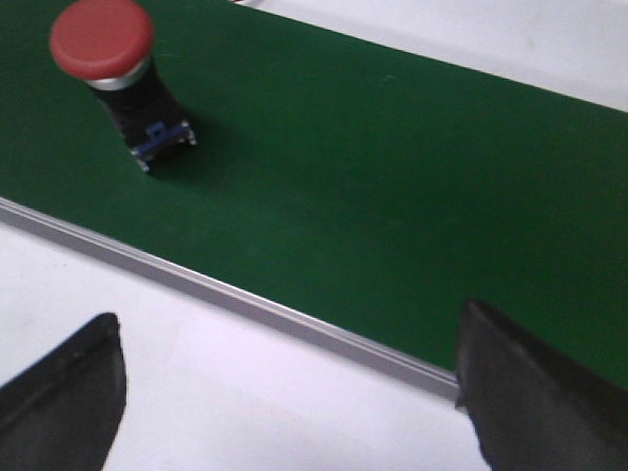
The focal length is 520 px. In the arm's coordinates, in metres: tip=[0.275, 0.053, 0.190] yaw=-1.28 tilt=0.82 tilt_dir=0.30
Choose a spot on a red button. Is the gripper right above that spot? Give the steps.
Red button: at (116, 71)
Where the gripper would land: (302, 414)
Offset right in the image ≈ -0.062 m
Offset up in the image ≈ 0.100 m
Image right, in the arm's axes = (cos(yaw), sin(yaw)) = (cos(-1.28), sin(-1.28)) = (0.287, -0.958)
Image up, in the arm's axes = (-sin(yaw), cos(yaw)) = (0.958, 0.287)
Move = offset right × image right + offset up × image up = -0.062 × (0.287, -0.958) + 0.100 × (0.958, 0.287) = (0.078, 0.088) m
Target = tip + move = (0.275, 0.053) + (0.078, 0.088) = (0.353, 0.141) m
Distance to move = √(0.078² + 0.088²) = 0.118 m
Lined up (within 0.02 m)? 0.118 ≥ 0.02, so no
